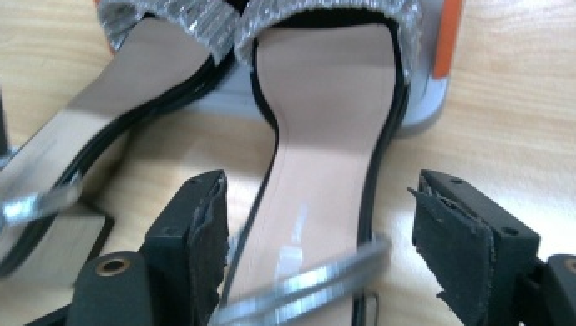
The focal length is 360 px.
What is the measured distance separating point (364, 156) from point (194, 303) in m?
0.097

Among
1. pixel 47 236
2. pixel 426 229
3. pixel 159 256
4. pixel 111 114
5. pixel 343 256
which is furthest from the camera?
pixel 47 236

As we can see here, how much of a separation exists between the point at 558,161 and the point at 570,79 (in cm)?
4.4

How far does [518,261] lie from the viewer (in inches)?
2.71

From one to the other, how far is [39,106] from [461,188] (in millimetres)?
341

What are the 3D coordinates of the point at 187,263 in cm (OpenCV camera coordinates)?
(-2.0, 2.0, 7.0)

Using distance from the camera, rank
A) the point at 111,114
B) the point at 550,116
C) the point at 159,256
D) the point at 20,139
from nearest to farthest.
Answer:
1. the point at 159,256
2. the point at 550,116
3. the point at 111,114
4. the point at 20,139

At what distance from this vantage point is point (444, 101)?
188mm

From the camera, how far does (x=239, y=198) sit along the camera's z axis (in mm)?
208

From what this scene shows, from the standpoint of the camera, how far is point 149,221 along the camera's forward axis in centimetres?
22.3

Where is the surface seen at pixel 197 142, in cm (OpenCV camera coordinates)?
(-5.8, -1.3, 23.6)

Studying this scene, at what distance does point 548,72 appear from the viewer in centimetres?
18.1

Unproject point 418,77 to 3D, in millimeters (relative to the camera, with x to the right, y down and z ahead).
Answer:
(69, -45, 192)

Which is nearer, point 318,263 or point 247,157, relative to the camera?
point 318,263

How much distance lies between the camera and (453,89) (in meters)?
0.193

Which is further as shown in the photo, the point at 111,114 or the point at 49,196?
the point at 111,114

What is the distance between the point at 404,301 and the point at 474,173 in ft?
0.227

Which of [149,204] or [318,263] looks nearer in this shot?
[318,263]

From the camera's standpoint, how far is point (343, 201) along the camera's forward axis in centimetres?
13.9

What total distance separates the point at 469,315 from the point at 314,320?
5.5cm

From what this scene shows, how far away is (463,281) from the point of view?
80mm

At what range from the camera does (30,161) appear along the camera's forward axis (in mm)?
206

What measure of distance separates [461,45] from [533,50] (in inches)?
1.36
